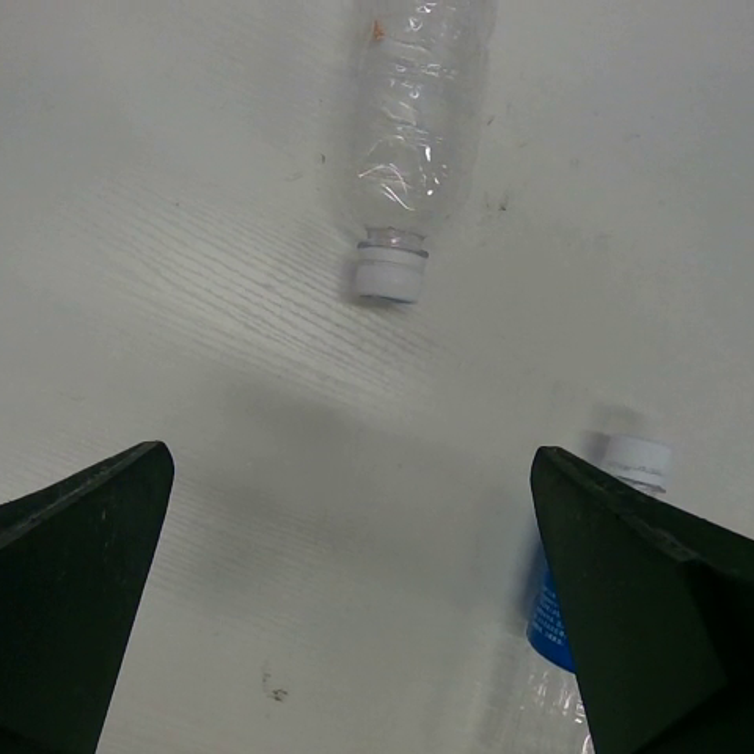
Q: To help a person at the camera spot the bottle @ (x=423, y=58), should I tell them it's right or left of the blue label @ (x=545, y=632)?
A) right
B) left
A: B) left
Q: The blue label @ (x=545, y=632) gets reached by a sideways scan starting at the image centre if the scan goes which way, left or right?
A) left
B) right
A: B) right
